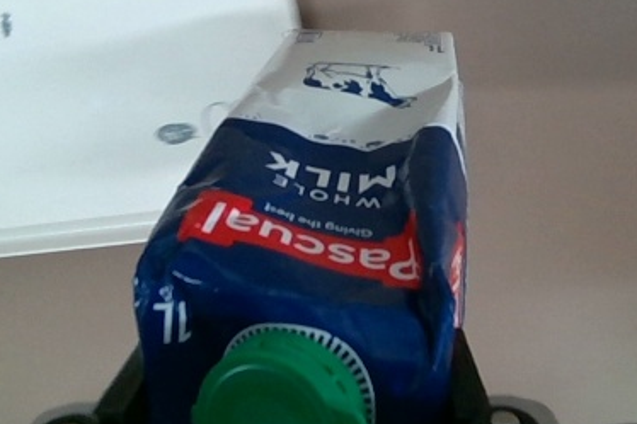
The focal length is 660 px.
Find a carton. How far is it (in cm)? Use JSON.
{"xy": [326, 232], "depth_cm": 14.2}
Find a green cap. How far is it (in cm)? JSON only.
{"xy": [283, 419], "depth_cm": 11.4}
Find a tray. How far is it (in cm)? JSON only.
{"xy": [36, 113], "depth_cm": 45.7}
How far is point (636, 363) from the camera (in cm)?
52.8
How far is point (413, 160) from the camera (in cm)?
17.2
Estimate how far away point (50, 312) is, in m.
0.546
